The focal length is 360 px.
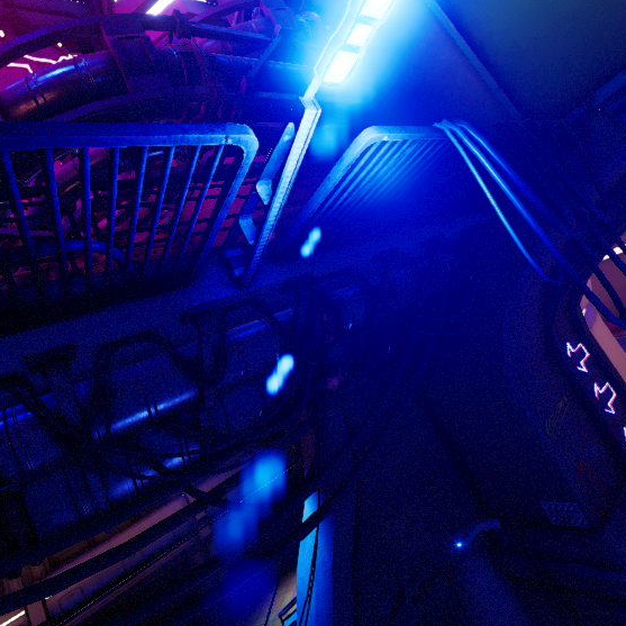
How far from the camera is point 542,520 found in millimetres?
10136

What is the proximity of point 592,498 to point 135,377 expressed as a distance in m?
11.1

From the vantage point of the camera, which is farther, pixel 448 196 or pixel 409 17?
pixel 409 17

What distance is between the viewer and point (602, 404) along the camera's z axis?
11.4 metres

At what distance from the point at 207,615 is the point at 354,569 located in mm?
8465

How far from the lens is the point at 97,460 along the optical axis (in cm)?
369

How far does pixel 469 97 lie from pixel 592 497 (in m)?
10.2

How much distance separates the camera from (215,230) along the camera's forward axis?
3.29m

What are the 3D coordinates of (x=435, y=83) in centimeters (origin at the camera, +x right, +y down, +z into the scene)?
(296, -559, 866)

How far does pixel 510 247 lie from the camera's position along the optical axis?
8.57 metres

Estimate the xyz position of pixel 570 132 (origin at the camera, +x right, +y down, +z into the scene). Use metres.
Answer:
(4.03, -2.86, 5.73)

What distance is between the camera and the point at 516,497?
1051 cm

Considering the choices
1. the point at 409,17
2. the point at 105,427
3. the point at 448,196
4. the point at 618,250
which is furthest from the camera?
the point at 618,250

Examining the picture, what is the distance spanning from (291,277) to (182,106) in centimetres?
512

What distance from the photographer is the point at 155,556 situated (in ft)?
42.3

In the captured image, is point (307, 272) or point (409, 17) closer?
point (307, 272)

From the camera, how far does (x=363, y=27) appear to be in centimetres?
225

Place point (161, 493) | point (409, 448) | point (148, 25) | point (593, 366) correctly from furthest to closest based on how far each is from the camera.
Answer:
1. point (593, 366)
2. point (409, 448)
3. point (148, 25)
4. point (161, 493)

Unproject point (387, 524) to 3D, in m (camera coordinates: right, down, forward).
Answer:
(1.91, 5.51, 9.76)

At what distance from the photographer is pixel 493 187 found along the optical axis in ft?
23.5

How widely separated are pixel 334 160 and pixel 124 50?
659cm

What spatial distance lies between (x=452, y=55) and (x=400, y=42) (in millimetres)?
1576

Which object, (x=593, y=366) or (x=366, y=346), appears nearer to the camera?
(x=366, y=346)
